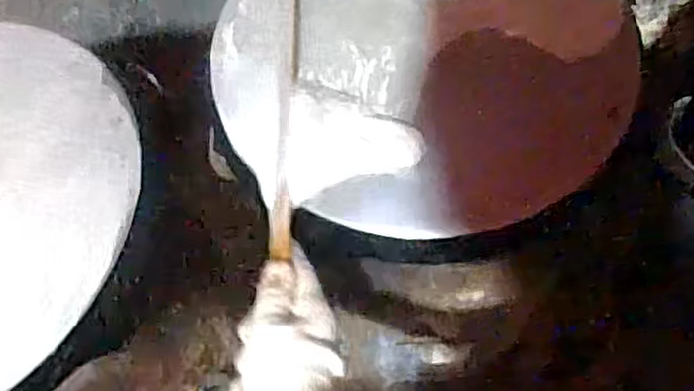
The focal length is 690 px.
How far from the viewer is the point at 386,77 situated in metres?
0.588

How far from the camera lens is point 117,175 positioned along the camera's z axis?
0.565 meters

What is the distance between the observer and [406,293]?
67.9 centimetres

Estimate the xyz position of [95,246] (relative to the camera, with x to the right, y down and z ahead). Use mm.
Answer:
(-190, 38, 535)

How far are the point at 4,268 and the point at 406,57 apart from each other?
36.2 centimetres

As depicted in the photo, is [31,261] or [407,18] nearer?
[31,261]

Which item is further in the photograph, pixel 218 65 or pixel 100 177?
pixel 218 65

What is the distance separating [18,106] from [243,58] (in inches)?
7.71

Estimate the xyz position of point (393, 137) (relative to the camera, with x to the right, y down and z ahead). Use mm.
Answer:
(38, -48, 562)

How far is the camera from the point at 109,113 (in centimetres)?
59.9

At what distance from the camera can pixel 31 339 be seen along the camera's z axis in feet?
1.699

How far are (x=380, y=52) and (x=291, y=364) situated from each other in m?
0.284

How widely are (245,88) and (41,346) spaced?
259mm

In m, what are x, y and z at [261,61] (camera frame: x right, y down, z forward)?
(-0.077, -0.121, 0.618)

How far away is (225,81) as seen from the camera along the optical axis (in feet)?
2.025

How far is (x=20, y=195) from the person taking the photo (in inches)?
22.12

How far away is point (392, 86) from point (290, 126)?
9.6cm

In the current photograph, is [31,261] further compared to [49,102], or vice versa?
[49,102]

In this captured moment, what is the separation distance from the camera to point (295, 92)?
0.566 m

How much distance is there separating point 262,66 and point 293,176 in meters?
0.119

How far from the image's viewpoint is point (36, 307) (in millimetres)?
528
